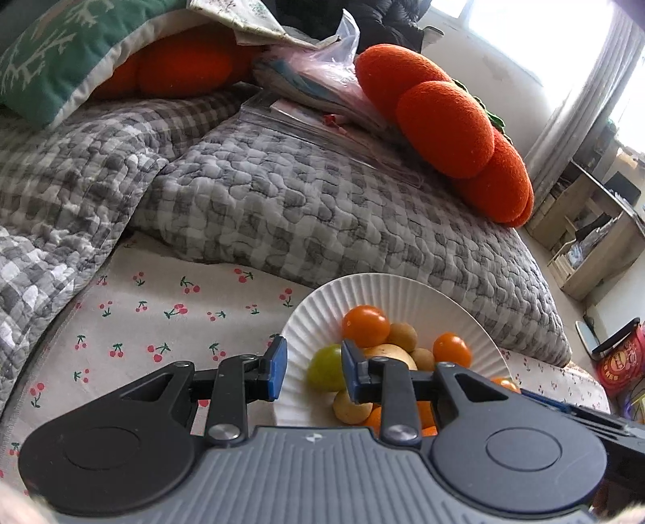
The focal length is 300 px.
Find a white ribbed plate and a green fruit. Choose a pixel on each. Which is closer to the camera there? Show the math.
White ribbed plate: at (312, 326), depth ≈ 19.9 cm
Green fruit: at (325, 368), depth ≈ 17.5 cm
Comparison: 17.5 < 19.9
Answer: green fruit
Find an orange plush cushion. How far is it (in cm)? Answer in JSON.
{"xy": [442, 121], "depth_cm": 28.0}
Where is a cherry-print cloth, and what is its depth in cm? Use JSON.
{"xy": [151, 310], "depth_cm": 20.2}
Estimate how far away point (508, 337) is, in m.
0.299
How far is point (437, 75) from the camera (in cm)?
29.9
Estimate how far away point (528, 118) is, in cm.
155.6
